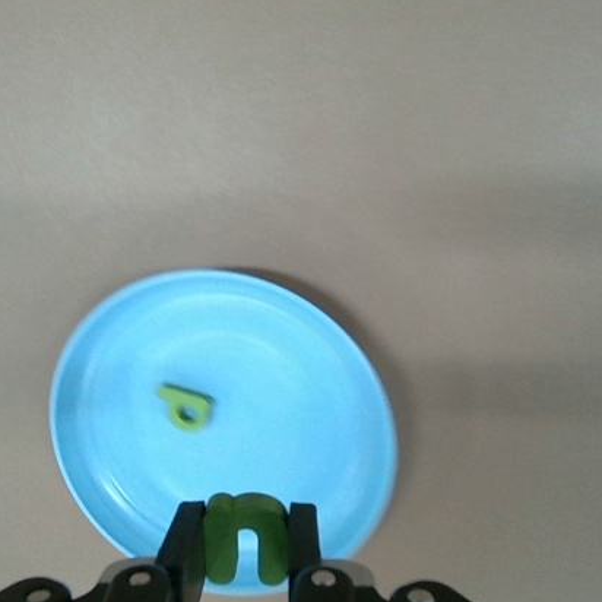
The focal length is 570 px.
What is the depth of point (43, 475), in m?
0.376
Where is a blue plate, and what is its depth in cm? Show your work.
Position in the image: (297, 430)
Opposite edges: (50, 412), (392, 415)
Span in pixels = √((392 − 50)² + (415 − 412)²) = 342 px
Physical span ≈ 19.5 cm
Depth = focal length × physical span ÷ span in pixels = 570 × 19.5 ÷ 342 = 32.5 cm
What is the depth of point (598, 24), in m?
0.256
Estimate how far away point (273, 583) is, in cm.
15.4
